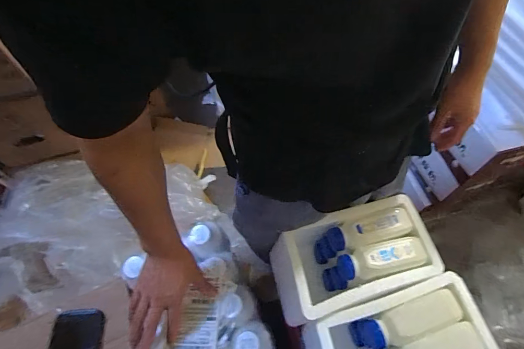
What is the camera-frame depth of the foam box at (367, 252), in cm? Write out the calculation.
Opposite edges: (276, 285), (426, 229)
Real size across the view ≈ 29.7 cm
Size in the image = √((426 − 276)² + (285 − 229)²) = 160 px
Focal length ≈ 330 px
Distance from the camera = focal length × real size / size in the image = 330 × 29.7 / 160 = 61.3 cm
